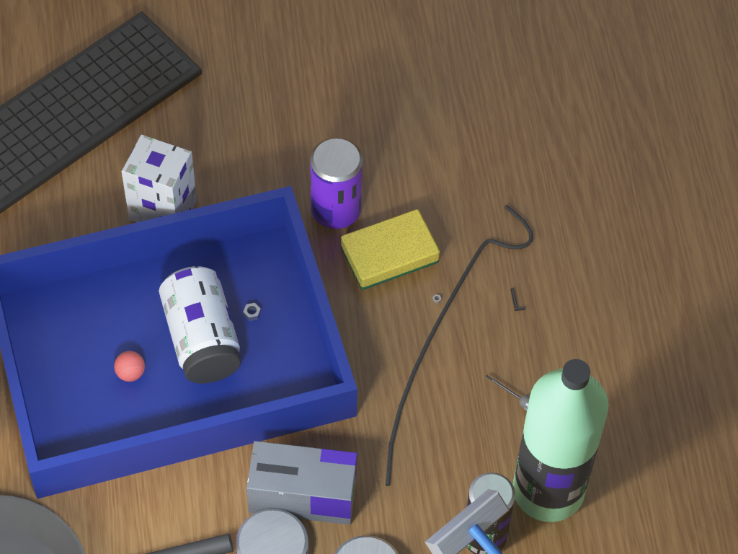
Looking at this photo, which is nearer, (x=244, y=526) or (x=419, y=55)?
(x=244, y=526)

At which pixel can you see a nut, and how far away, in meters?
[251,307], 2.563 meters

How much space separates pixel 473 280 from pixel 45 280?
0.546m

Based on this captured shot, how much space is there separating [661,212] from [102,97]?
0.757m

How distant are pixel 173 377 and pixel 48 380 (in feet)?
0.506

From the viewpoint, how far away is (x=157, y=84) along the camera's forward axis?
2720mm

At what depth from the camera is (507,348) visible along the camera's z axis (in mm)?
2551

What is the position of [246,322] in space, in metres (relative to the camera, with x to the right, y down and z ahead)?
(-0.154, 0.057, 2.559)

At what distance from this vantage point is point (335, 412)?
97.38 inches

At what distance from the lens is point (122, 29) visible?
2.764m

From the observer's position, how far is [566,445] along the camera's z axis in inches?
88.48

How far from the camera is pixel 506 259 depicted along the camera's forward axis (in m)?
2.615

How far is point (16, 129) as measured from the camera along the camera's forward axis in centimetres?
268.0

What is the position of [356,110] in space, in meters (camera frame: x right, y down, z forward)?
(-0.017, -0.223, 2.725)

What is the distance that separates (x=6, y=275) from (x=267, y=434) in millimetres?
388

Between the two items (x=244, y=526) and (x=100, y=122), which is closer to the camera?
(x=244, y=526)

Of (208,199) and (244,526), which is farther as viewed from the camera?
(208,199)

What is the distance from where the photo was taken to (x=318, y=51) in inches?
109.16
